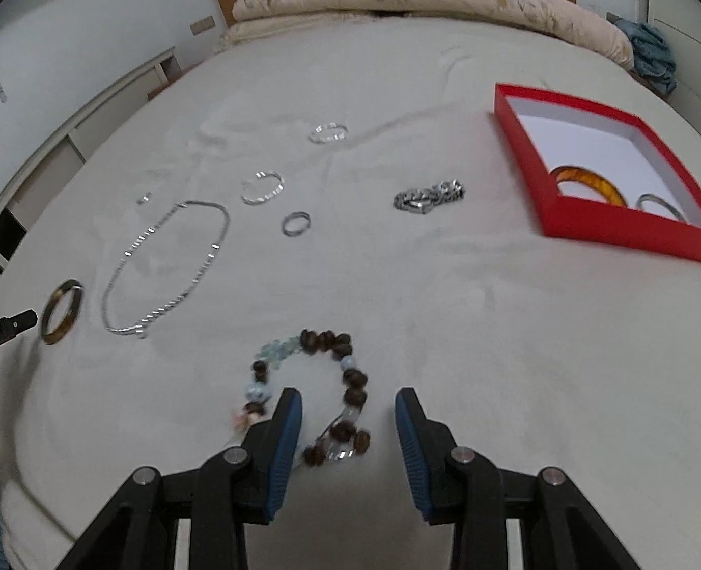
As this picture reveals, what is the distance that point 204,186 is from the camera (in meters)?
0.28

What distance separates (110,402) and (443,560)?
220 mm

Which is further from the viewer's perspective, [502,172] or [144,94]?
[144,94]

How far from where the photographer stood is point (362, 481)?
11.8 centimetres

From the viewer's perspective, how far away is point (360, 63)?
0.45 m

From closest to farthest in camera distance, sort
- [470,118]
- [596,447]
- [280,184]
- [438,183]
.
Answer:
[596,447]
[438,183]
[280,184]
[470,118]

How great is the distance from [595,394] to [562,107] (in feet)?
1.03

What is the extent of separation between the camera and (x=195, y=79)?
73.5 centimetres

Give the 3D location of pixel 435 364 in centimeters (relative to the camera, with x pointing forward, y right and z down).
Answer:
(14.4, 4.1, 3.8)

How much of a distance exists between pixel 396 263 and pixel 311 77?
16.95 inches

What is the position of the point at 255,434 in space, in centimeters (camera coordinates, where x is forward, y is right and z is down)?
(8.0, -2.8, 4.3)

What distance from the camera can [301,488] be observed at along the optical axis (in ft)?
0.39

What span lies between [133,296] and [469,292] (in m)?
0.24

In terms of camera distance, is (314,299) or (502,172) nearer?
(314,299)

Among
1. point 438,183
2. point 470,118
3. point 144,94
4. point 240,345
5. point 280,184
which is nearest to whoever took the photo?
point 240,345

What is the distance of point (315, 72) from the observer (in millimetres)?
453

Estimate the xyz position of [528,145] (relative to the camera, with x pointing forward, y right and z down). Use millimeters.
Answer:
(194, 134, -109)

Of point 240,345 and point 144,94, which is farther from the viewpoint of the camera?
point 144,94

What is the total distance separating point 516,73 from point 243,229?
1.672ft

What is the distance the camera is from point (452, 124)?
0.27 m

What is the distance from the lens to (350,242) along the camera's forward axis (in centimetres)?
19.8

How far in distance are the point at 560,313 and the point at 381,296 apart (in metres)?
0.10

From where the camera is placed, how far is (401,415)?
0.329 feet
